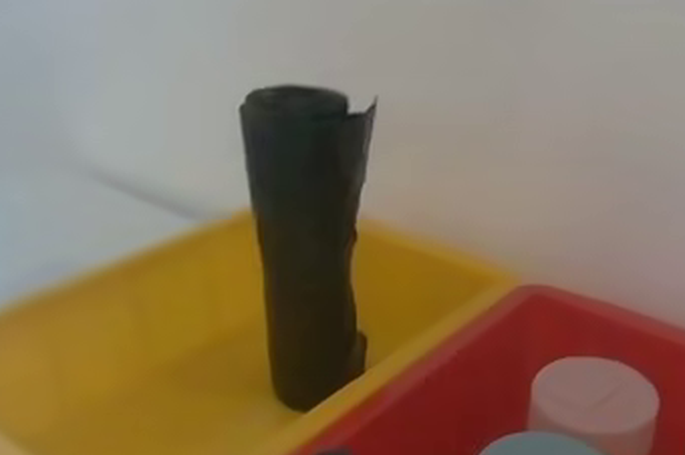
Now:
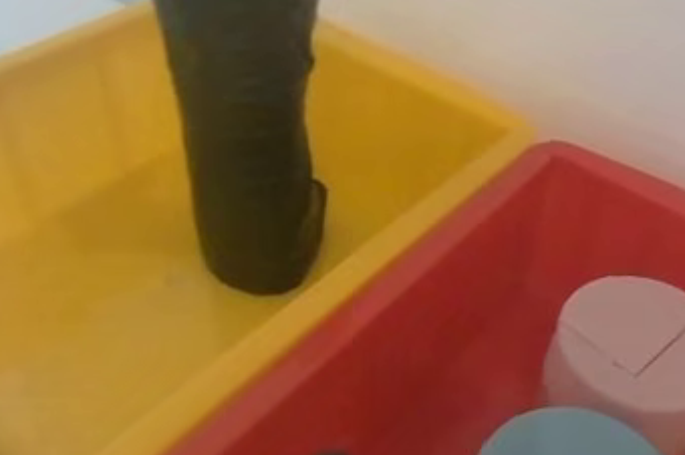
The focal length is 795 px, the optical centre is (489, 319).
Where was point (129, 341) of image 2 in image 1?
[219, 451]
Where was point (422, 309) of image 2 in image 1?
[438, 397]
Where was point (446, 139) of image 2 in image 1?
[454, 291]
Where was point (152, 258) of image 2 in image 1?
[234, 394]
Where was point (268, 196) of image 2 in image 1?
[325, 333]
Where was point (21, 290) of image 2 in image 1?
[137, 420]
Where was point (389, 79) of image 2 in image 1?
[411, 251]
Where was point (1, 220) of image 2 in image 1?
[124, 370]
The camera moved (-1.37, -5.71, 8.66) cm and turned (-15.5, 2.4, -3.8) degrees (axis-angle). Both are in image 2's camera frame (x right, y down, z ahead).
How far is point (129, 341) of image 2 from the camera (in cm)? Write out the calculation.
Same point in image 1: (219, 451)
Lens distortion: small
With the camera's turn undone = (219, 451) rotated by (15.5, -2.4, 3.8) degrees = (182, 215)
Shift in y = 215 - 341 = -126 px
Pixels from centre = 215 - 319 = -104 px
Depth = (focal length * move down - pixels from centre * move ahead) / shift = (795 * (-5.71) - (-104) * 8.66) / (-126) = (-4539.45 - (-900.64)) / (-126) = -3638.81 / (-126) = 28.9 cm
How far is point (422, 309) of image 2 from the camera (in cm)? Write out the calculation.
Same point in image 1: (438, 397)
Lens distortion: small
With the camera's turn undone = (438, 397) rotated by (15.5, -2.4, 3.8) degrees = (406, 176)
Shift in y = 176 - 309 = -133 px
Pixels from centre = 176 - 319 = -143 px
Depth = (focal length * move down - pixels from centre * move ahead) / shift = (795 * (-5.71) - (-143) * 8.66) / (-133) = (-4539.45 - (-1238.38)) / (-133) = -3301.07 / (-133) = 24.8 cm
